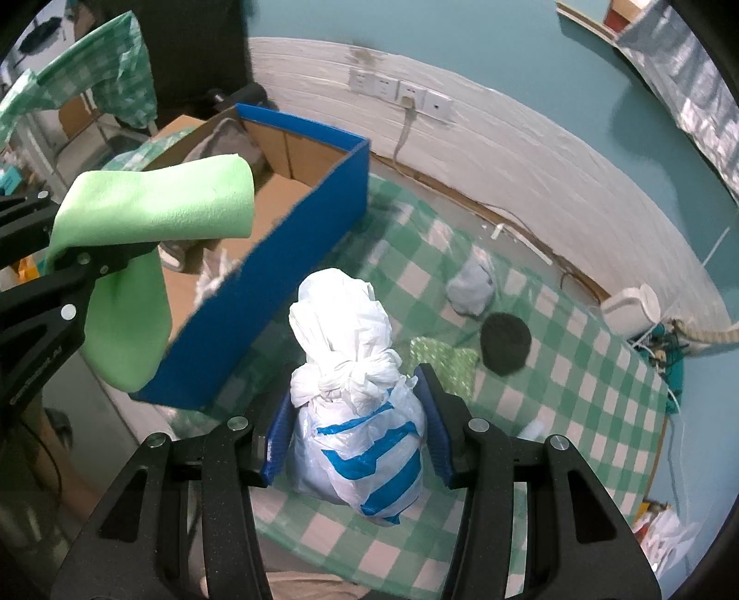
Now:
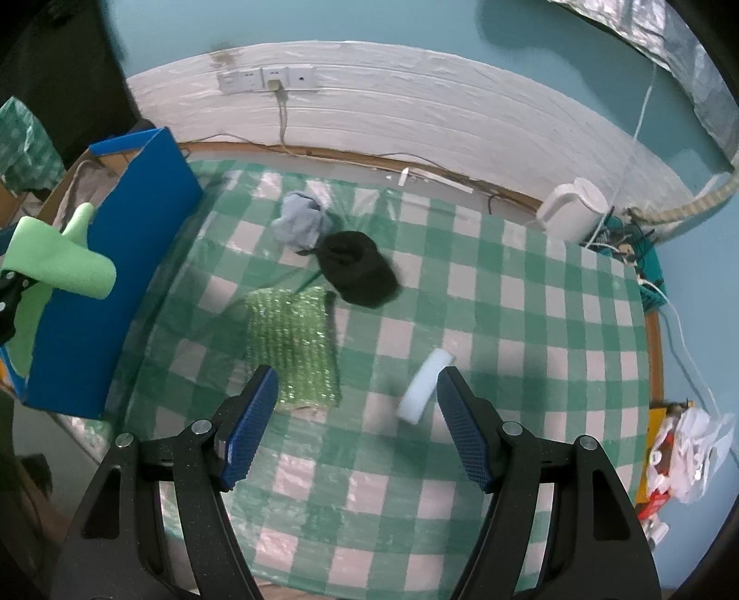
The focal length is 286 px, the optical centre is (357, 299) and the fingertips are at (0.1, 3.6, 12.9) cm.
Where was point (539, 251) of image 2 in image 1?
[613, 358]
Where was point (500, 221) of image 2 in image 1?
[597, 327]
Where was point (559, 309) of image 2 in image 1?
[611, 406]
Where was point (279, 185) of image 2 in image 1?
[447, 238]
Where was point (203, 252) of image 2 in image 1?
[373, 281]
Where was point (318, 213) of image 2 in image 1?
[491, 288]
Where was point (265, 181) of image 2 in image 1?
[435, 228]
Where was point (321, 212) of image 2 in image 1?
[492, 287]
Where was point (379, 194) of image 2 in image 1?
[527, 280]
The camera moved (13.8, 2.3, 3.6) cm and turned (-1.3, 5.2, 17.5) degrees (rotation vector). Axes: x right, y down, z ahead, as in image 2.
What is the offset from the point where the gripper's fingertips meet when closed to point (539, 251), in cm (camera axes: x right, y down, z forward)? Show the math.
Same point in image 1: (613, 358)
Lens distortion: too large to triangulate
Depth by eye ≈ 27.4 cm
Right of the camera ≈ 20.7 cm
Down from the camera ≈ -5.4 cm
Offset = (right, down, depth) - fingertips = (20.7, -5.4, 27.4) - (0.1, 3.6, 12.9) = (20.6, -9.0, 14.5) cm
Is that point where the fingertips would close? no
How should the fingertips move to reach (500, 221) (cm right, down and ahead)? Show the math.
Same point in image 1: (597, 327)
Lens distortion: too large to triangulate
Depth by eye ≈ 27.9 cm
Right of the camera ≈ 15.9 cm
Down from the camera ≈ -8.6 cm
Offset = (right, down, depth) - fingertips = (15.9, -8.6, 27.9) - (0.1, 3.6, 12.9) = (15.8, -12.2, 15.0) cm
Is that point where the fingertips would close? no
